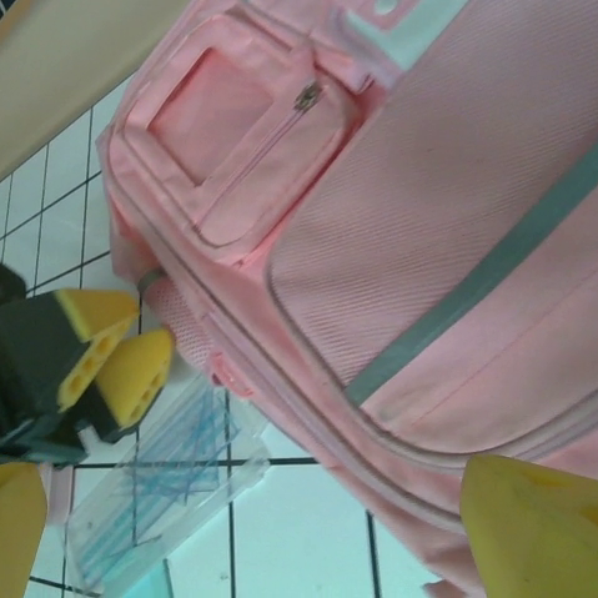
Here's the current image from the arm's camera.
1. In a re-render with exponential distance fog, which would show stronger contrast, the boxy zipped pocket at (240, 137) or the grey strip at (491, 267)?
the grey strip
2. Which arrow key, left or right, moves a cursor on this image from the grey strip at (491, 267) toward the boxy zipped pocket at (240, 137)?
left
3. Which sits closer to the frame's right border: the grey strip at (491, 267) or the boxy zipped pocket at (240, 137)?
the grey strip
